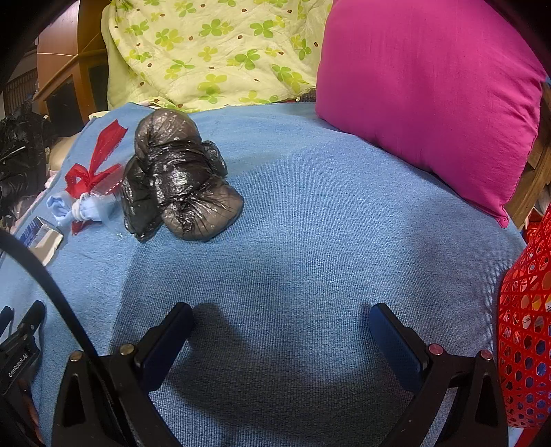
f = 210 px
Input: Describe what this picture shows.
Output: A two-fingered black gripper is over a blue denim-like cloth surface with knotted bags on it, with a bright pink cushion, a red perforated basket and a yellow-green floral fabric around it.
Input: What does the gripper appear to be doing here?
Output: Possibly approaching to pick up a knotted bag
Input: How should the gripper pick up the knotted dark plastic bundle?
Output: Grip it gently around its narrow knotted middle so the thin plastic doesn't tear.
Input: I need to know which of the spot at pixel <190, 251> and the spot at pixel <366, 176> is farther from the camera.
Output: the spot at pixel <366, 176>
